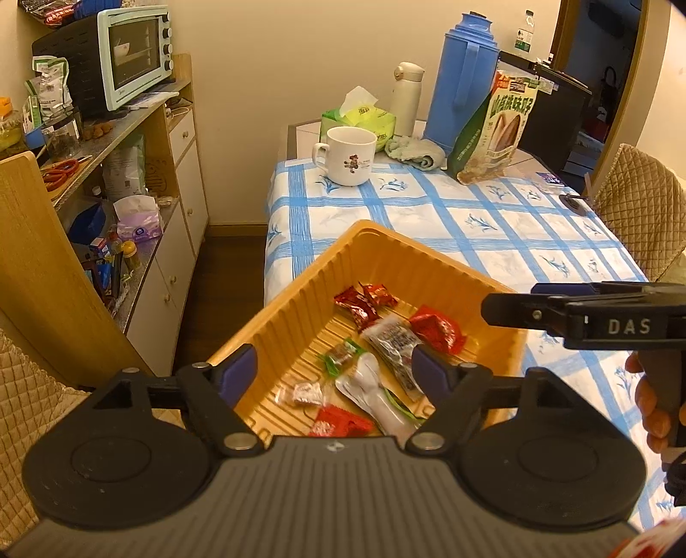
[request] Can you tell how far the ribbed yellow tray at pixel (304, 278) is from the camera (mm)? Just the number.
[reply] 287
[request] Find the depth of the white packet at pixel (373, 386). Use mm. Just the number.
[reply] 258
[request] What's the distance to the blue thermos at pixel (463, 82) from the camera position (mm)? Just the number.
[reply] 530
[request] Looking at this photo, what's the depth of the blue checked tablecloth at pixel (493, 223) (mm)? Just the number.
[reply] 505
